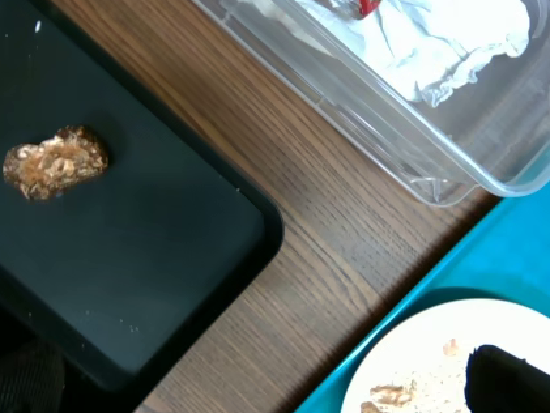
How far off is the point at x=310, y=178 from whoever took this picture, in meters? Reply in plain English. From the viewpoint of this photo, the point at x=310, y=178 is 0.302 m away.
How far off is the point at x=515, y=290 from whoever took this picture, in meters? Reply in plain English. From the viewpoint of this photo, the point at x=515, y=290 is 0.310 m away.
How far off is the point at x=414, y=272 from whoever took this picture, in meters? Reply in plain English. From the viewpoint of this photo, the point at x=414, y=272 is 0.307 m away.
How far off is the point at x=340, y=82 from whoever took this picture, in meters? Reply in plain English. From the viewpoint of this photo, the point at x=340, y=82 is 0.236 m away.
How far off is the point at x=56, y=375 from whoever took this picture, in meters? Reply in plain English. From the viewpoint of this photo, the point at x=56, y=375 is 0.092 m away.
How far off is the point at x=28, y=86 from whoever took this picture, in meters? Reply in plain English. From the viewpoint of this photo, the point at x=28, y=86 is 0.284 m away.
